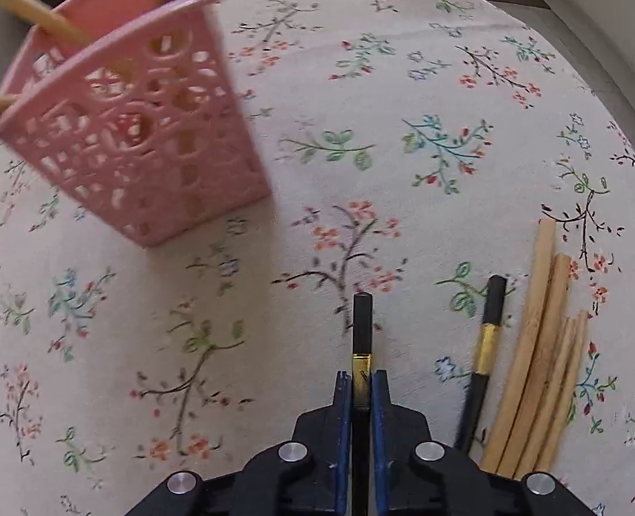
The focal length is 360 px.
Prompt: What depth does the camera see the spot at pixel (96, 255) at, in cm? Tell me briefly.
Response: Roughly 15.6 cm from the viewpoint.

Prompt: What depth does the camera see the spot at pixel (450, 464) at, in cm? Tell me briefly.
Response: Roughly 6.6 cm from the viewpoint.

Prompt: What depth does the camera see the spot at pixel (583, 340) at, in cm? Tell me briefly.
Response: Roughly 12.2 cm from the viewpoint.

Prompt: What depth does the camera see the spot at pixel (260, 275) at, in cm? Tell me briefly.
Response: Roughly 14.4 cm from the viewpoint.

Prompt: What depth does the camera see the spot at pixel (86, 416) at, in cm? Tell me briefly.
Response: Roughly 13.0 cm from the viewpoint.

